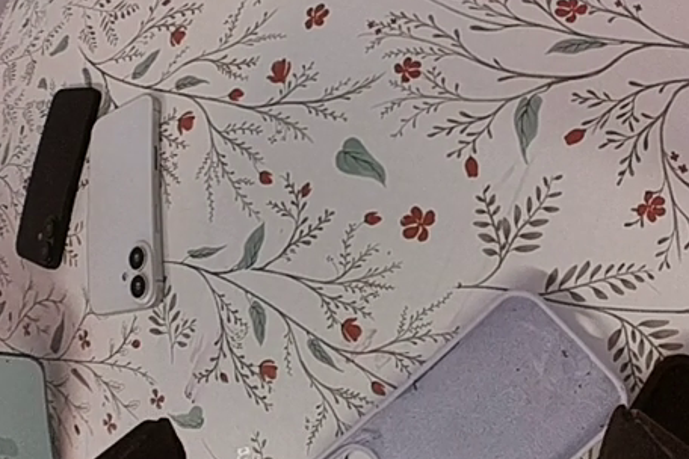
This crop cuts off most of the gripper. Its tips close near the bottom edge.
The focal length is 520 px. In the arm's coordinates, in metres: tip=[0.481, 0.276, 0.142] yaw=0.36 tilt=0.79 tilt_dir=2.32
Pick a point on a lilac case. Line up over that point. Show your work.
Lilac case: pixel (487, 443)
Going straight down, the gripper lands at: (496, 383)
Error right in the image ≈ -0.005 m
Error up in the image ≈ -0.028 m
Image right, in the arm's axes = (cos(yaw), sin(yaw)) = (cos(0.36), sin(0.36)) = (0.936, 0.352)
Image up, in the arm's axes = (-sin(yaw), cos(yaw)) = (-0.352, 0.936)
Move = error right × image right + error up × image up = -0.005 × (0.936, 0.352) + (-0.028) × (-0.352, 0.936) = (0.005, -0.028) m
Goal = tip + move = (0.481, 0.276) + (0.005, -0.028) = (0.486, 0.248) m
Length of the move = √(0.005² + (-0.028)²) = 0.028 m
Lined up already (within 0.02 m)? 0.028 ≥ 0.02, so no
